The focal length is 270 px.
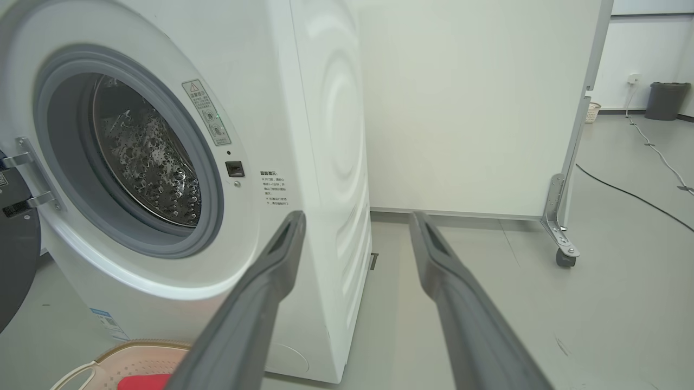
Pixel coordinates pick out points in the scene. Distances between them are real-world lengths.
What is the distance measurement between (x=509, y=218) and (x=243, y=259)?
34.47 inches

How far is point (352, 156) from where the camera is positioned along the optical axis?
1.840 ft

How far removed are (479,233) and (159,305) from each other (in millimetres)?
957

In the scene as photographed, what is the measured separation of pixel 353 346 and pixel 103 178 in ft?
1.991

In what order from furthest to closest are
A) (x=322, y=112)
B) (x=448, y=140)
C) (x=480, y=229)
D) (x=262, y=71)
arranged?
(x=480, y=229)
(x=448, y=140)
(x=322, y=112)
(x=262, y=71)

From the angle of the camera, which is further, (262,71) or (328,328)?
(328,328)

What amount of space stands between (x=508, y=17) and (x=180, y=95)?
791mm

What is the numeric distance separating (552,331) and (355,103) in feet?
2.198

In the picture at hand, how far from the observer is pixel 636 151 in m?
1.656

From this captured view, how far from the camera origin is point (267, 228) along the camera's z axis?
1.147ft

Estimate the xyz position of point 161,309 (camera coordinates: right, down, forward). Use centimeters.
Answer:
(-35.3, 17.9, 50.9)

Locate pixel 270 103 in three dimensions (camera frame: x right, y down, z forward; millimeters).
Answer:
(-77, -118, 278)

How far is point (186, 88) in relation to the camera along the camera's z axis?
305mm

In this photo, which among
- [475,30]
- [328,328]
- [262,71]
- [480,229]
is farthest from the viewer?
[480,229]

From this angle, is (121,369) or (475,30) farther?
(475,30)

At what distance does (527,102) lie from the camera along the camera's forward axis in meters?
0.728

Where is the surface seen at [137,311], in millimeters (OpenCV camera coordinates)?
(-425, 195, 539)

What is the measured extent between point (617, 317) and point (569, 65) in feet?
2.084

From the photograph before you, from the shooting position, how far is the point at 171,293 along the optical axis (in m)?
0.482

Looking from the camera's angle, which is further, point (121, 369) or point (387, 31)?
point (387, 31)

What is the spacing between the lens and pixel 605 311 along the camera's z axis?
23.82 inches

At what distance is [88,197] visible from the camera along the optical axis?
45.5 centimetres

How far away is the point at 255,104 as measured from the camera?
0.926ft
